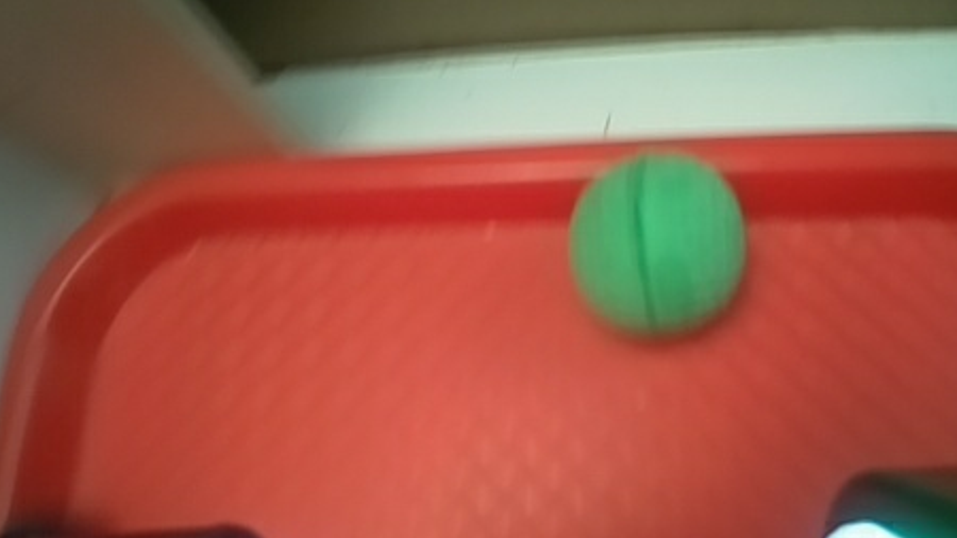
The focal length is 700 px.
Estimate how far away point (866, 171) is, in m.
0.177
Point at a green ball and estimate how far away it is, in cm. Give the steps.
Pixel: (658, 230)
Edge pixels: (658, 154), (658, 334)
Size in the image = 334 - 154 = 180 px
True size: about 4.1 cm
Distance = focal length * true size / size in the image = 700 * 4.1 / 180 = 15.9 cm
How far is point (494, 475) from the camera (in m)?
0.181
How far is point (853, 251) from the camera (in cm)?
18.7
